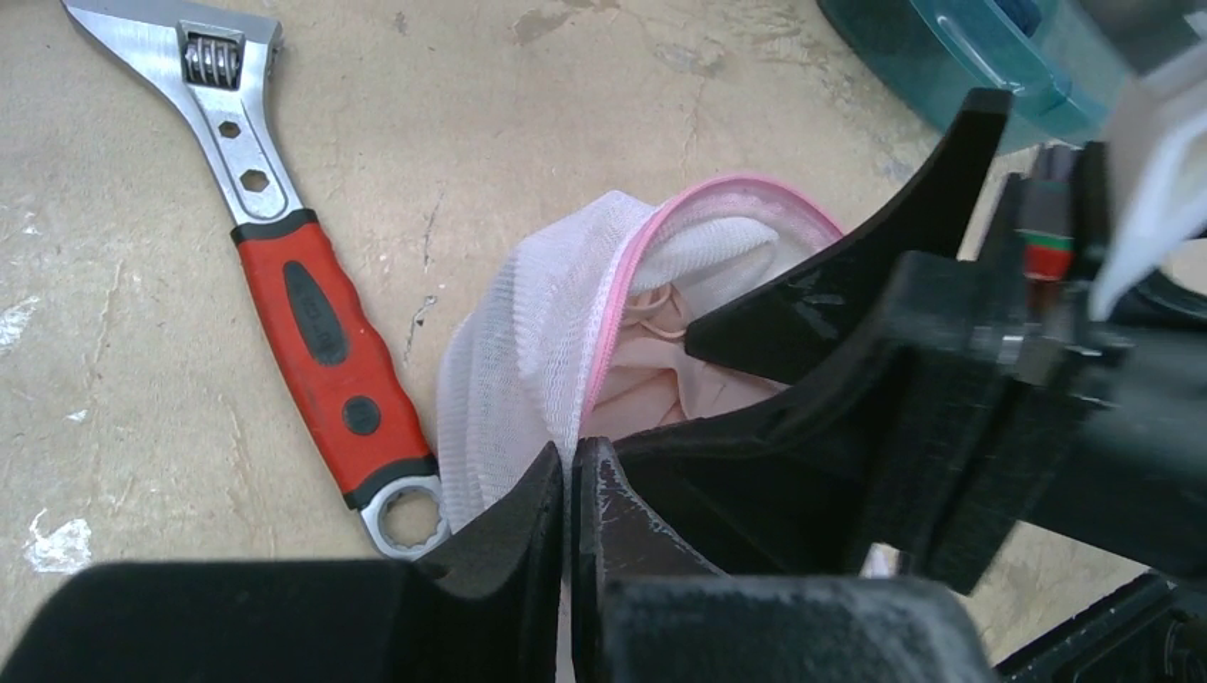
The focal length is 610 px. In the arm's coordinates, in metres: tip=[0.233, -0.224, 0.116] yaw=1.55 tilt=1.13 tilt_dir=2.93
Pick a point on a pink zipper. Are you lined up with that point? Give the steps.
Pink zipper: at (609, 320)
Going straight down, the gripper lands at: (488, 473)
Error right in the image ≈ 0.002 m
Error up in the image ≈ 0.030 m
Image right, in the arm's axes = (cos(yaw), sin(yaw)) = (cos(1.55), sin(1.55)) = (0.021, 1.000)
Image up, in the arm's axes = (-sin(yaw), cos(yaw)) = (-1.000, 0.021)
Move = error right × image right + error up × image up = 0.002 × (0.021, 1.000) + 0.030 × (-1.000, 0.021) = (-0.030, 0.003) m
Target = tip + move = (0.233, -0.224) + (-0.030, 0.003) = (0.203, -0.221) m
Length of the move = √((-0.030)² + 0.003²) = 0.030 m
Lined up (within 0.02 m)? 0.030 ≥ 0.02, so no
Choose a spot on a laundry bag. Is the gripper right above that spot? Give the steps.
Laundry bag: at (567, 369)
Going straight down, the gripper lands at: (488, 473)
Error right in the image ≈ -0.005 m (as if seen from straight overhead; perspective puts the point's pixel right of the landing spot)
Error up in the image ≈ 0.020 m
Image right, in the arm's axes = (cos(yaw), sin(yaw)) = (cos(1.55), sin(1.55)) = (0.021, 1.000)
Image up, in the arm's axes = (-sin(yaw), cos(yaw)) = (-1.000, 0.021)
Move = error right × image right + error up × image up = -0.005 × (0.021, 1.000) + 0.020 × (-1.000, 0.021) = (-0.020, -0.005) m
Target = tip + move = (0.233, -0.224) + (-0.020, -0.005) = (0.213, -0.229) m
Length of the move = √((-0.020)² + (-0.005)²) = 0.021 m
Lined up (within 0.02 m)? 0.021 ≥ 0.02, so no
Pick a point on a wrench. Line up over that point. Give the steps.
Wrench: at (198, 49)
Going straight down, the gripper lands at: (488, 473)
Error right in the image ≈ -0.118 m
Error up in the image ≈ 0.146 m
Image right, in the arm's axes = (cos(yaw), sin(yaw)) = (cos(1.55), sin(1.55)) = (0.021, 1.000)
Image up, in the arm's axes = (-sin(yaw), cos(yaw)) = (-1.000, 0.021)
Move = error right × image right + error up × image up = -0.118 × (0.021, 1.000) + 0.146 × (-1.000, 0.021) = (-0.148, -0.115) m
Target = tip + move = (0.233, -0.224) + (-0.148, -0.115) = (0.085, -0.339) m
Length of the move = √((-0.148)² + (-0.115)²) = 0.187 m
Already lined up (within 0.02 m)? 0.187 ≥ 0.02, so no
